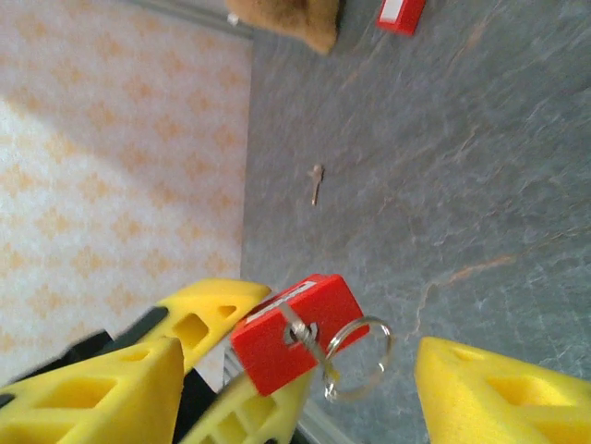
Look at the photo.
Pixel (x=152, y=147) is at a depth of 74cm.
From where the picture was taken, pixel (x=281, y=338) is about 10cm away.
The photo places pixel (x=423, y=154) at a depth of 31cm.
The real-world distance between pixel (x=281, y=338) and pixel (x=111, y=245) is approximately 70cm.
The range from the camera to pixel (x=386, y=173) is 35cm.
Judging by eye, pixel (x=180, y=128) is 77cm from the camera.
